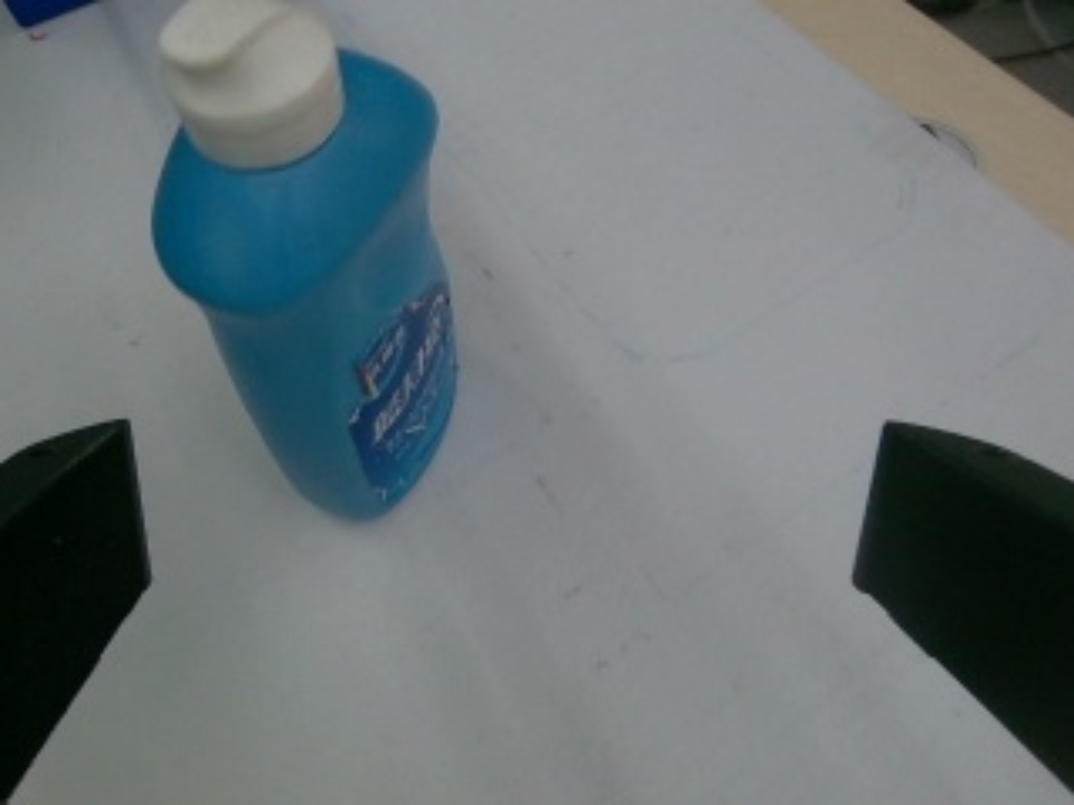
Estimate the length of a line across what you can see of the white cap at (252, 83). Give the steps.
Real size ≈ 3.4 cm
Edges: (166, 83), (340, 83)
Apparent size = 340 - 166 = 174 px
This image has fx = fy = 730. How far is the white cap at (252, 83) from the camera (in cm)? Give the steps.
Depth = focal length × real size / apparent size = 730 × 3.4 / 174 = 14.3 cm
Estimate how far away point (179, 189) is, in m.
0.159
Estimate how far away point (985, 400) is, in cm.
29.5
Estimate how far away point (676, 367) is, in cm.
31.0
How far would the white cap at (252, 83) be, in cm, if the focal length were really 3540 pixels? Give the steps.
Depth = focal length × real size / apparent size = 3540 × 3.4 / 174 = 69.2 cm
